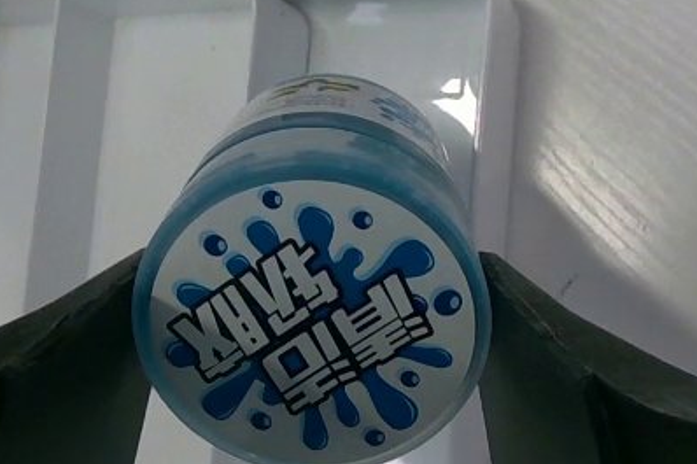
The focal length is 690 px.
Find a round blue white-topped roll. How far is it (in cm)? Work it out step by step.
Pixel: (314, 310)
Endpoints: (136, 327), (468, 235)
Span in the image = √((468 − 136)² + (327 − 235)²) = 345 px
Physical span ≈ 5.8 cm
Depth = focal length × physical span ÷ span in the image = 690 × 5.8 ÷ 345 = 11.6 cm
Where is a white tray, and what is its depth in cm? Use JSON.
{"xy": [9, 144], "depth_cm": 33.3}
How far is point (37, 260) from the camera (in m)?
0.285
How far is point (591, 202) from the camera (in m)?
0.216
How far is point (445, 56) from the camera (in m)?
0.239
